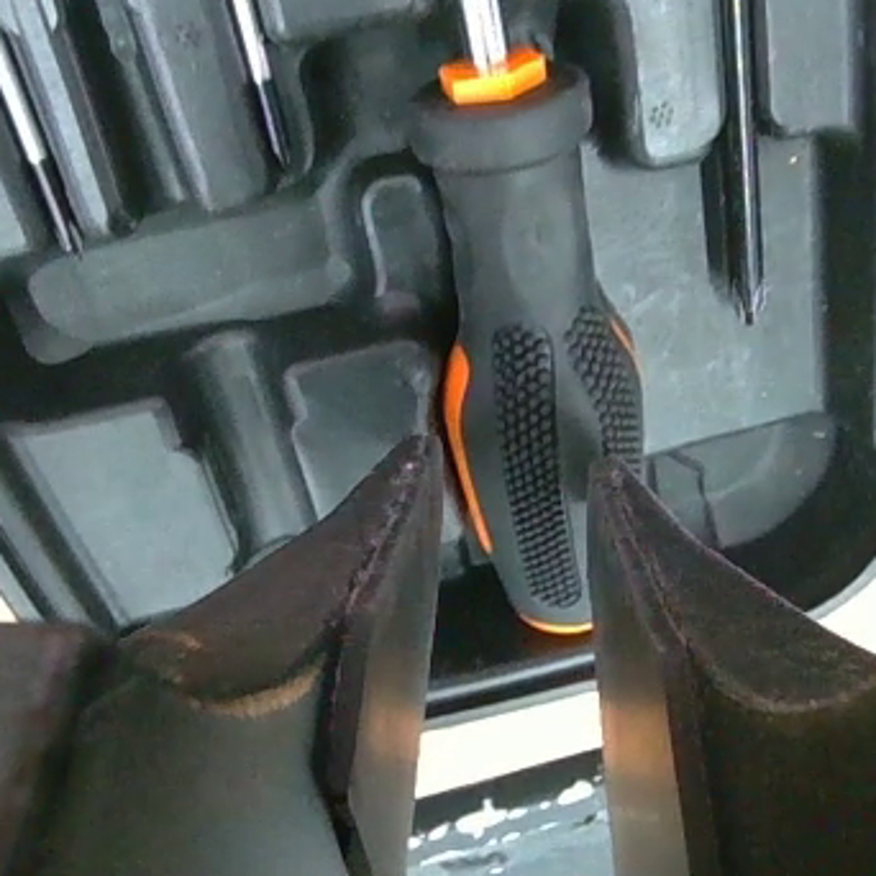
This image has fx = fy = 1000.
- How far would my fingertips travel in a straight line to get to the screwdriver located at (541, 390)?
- 1.5 cm in a straight line.
